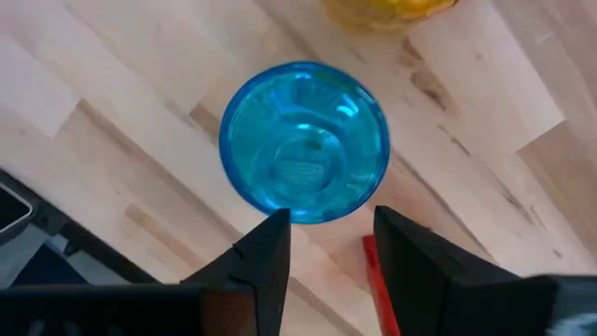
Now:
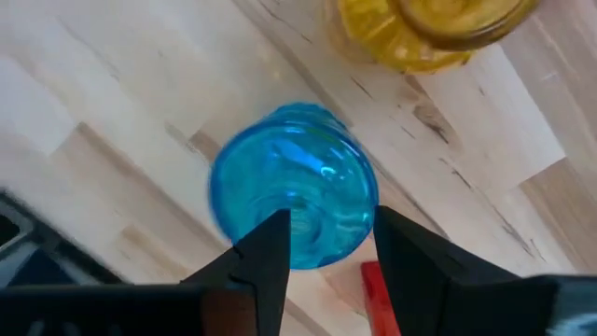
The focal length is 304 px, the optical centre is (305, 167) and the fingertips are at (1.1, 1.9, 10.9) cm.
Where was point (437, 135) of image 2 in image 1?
[434, 102]
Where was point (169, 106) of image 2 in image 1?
[167, 81]
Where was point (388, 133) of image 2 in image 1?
[386, 101]
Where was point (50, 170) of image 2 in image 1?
[52, 149]
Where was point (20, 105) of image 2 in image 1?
[21, 85]
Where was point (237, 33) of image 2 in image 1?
[234, 5]
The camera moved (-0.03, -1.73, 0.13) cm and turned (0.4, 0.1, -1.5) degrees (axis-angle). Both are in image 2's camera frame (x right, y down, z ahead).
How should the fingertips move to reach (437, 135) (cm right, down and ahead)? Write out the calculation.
In image 1: (434, 102)
Lens distortion: small
Without the rotation = (434, 102) rotated by (-0.4, -0.1, 1.5) degrees = (435, 108)
Disparity in y = 108 - 135 = -27 px
Pixels from centre = 108 - 167 = -59 px
Depth = (focal length * move down - pixels from centre * move ahead) / disparity = (304 * (-1.73) - (-59) * 0.13) / (-27) = (-525.92 - (-7.67)) / (-27) = -518.25 / (-27) = 19.2 cm
Right of the camera = (x - centre x) * depth / focal length = (437 - 305) * 19.2 / 304 = 8.3 cm
Down from the camera = (y - centre y) * depth / focal length = (135 - 167) * 19.2 / 304 = -2.0 cm
Offset = (right, down, depth) - fingertips = (8.3, -2.0, 19.2) - (1.1, 1.9, 10.9) = (7.2, -3.9, 8.3) cm
If I closed now, would that point be between the fingertips? no
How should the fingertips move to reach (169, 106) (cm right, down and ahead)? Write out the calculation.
In image 1: (167, 81)
Lens distortion: small
Without the rotation = (167, 81) rotated by (-0.4, -0.1, 1.5) degrees = (169, 80)
Disparity in y = 80 - 106 = -26 px
Pixels from centre = 80 - 167 = -87 px
Depth = (focal length * move down - pixels from centre * move ahead) / disparity = (304 * (-1.73) - (-87) * 0.13) / (-26) = (-525.92 - (-11.31)) / (-26) = -514.61 / (-26) = 19.8 cm
Right of the camera = (x - centre x) * depth / focal length = (169 - 305) * 19.8 / 304 = -8.9 cm
Down from the camera = (y - centre y) * depth / focal length = (106 - 167) * 19.8 / 304 = -4.0 cm
Offset = (right, down, depth) - fingertips = (-8.9, -4.0, 19.8) - (1.1, 1.9, 10.9) = (-10.0, -5.9, 8.9) cm
If I closed now, would that point be between the fingertips? no
